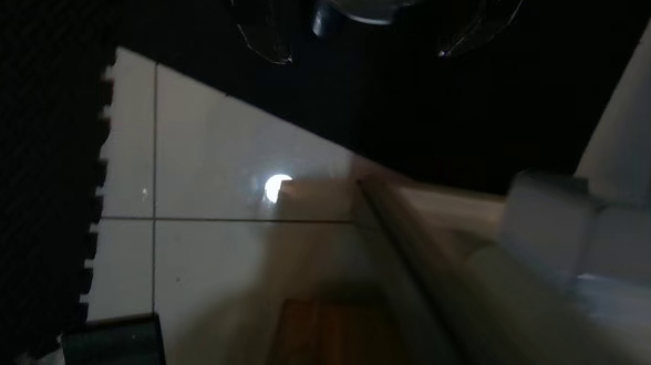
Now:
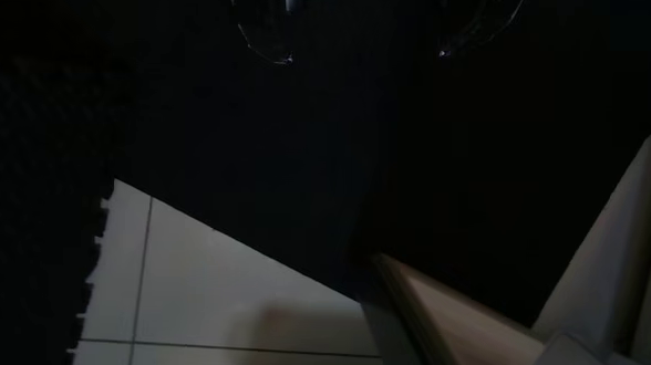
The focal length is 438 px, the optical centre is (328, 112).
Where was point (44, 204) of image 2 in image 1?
[39, 48]
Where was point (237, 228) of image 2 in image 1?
[248, 90]
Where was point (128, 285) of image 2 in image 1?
[143, 160]
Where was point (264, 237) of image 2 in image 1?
[277, 98]
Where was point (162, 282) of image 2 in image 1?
[176, 154]
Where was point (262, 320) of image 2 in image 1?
[285, 189]
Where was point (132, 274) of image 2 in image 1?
[145, 148]
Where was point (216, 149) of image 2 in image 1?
[217, 5]
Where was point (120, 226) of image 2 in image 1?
[127, 96]
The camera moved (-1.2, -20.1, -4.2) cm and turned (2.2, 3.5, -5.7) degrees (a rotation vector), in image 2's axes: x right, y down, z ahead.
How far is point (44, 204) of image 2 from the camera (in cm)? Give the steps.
Same point in image 1: (39, 48)
Lens distortion: small
Corrected for the turn = (39, 48) rotated by (-2.2, -3.5, 5.7) degrees = (8, 32)
Parallax in y = 32 - 204 = -172 px
Pixels from centre = 32 - 112 = -80 px
Depth = (focal length · move down - pixels from centre · move ahead) / parallax = (438 · (-20.1) - (-80) · (-4.2)) / (-172) = (-8803.8 - 336) / (-172) = -9139.8 / (-172) = 53.1 cm
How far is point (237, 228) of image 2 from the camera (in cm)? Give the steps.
Same point in image 1: (248, 90)
Lens distortion: small
Corrected for the turn = (248, 90) rotated by (-2.2, -3.5, 5.7) degrees = (222, 97)
Parallax in y = 97 - 228 = -131 px
Pixels from centre = 97 - 112 = -15 px
Depth = (focal length · move down - pixels from centre · move ahead) / parallax = (438 · (-20.1) - (-15) · (-4.2)) / (-131) = (-8803.8 - 63) / (-131) = -8866.8 / (-131) = 67.7 cm
